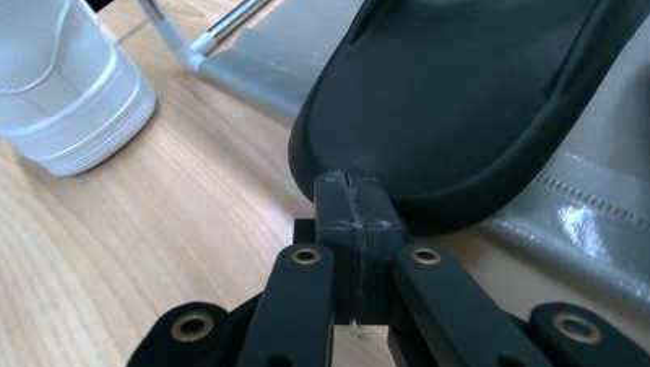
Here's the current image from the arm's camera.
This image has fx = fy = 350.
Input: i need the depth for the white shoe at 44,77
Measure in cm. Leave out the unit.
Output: 16.2
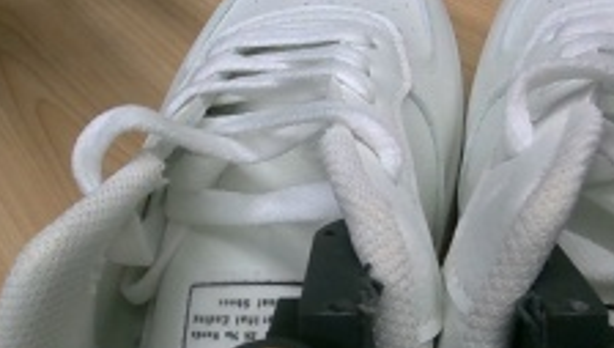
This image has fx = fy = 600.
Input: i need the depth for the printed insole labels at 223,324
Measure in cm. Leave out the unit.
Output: 12.3
